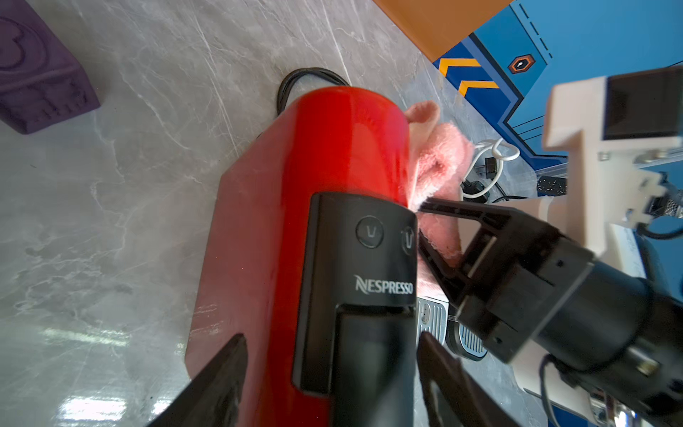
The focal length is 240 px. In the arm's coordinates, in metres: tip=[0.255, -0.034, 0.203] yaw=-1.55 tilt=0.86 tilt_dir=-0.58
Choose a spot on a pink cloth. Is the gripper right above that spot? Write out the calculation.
Pink cloth: at (439, 163)
Going straight down, the gripper lands at: (334, 345)
Error right in the picture ≈ 0.087 m
Error up in the picture ≈ 0.091 m
Picture right, in the arm's axes = (cos(yaw), sin(yaw)) = (cos(-1.55), sin(-1.55)) = (0.021, -1.000)
Picture up, in the arm's axes = (-sin(yaw), cos(yaw)) = (1.000, 0.021)
Move = error right · picture right + error up · picture up = 0.087 · (0.021, -1.000) + 0.091 · (1.000, 0.021) = (0.093, -0.085) m
Goal = tip + move = (0.255, -0.034) + (0.093, -0.085) = (0.348, -0.119) m
Length of the move = √(0.093² + (-0.085)²) = 0.126 m
Lined up (within 0.02 m)? 0.126 ≥ 0.02, so no
